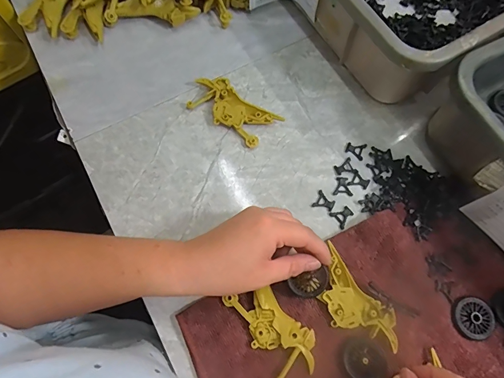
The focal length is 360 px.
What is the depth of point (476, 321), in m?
0.330
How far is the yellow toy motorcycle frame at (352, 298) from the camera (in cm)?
33.3
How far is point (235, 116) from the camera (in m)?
0.398
